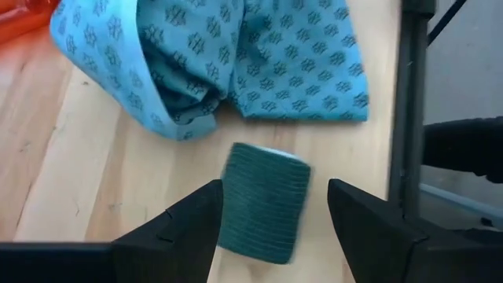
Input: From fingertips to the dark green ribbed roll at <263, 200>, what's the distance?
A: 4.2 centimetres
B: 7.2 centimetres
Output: A
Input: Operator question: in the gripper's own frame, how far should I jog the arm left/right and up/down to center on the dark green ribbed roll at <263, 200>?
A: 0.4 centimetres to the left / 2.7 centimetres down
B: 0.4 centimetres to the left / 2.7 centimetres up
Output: A
